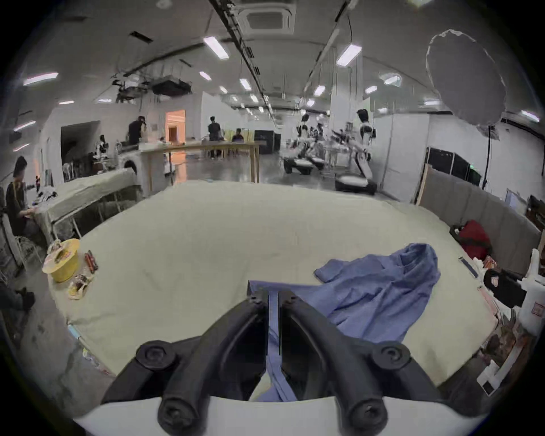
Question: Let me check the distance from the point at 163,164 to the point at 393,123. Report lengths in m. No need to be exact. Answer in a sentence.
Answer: A string stretched from the point at 163,164 to the point at 393,123 would measure 4.5 metres.

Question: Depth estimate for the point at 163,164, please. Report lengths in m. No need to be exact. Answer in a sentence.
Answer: The camera is separated from the point at 163,164 by 2.3 metres.

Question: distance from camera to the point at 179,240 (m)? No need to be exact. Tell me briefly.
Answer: The camera depth at the point at 179,240 is 0.5 metres.

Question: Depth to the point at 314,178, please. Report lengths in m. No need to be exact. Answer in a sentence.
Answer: In this image, the depth of the point at 314,178 is roughly 3.7 metres.

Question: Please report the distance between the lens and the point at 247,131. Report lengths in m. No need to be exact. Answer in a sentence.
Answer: The range from the camera to the point at 247,131 is 6.6 metres.

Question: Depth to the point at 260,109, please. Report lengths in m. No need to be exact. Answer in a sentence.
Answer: The camera sees the point at 260,109 at a depth of 6.2 metres.

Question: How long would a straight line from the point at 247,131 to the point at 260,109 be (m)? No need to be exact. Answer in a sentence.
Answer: The actual distance between the point at 247,131 and the point at 260,109 is close to 1.2 metres.

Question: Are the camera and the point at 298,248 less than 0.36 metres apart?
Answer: No.

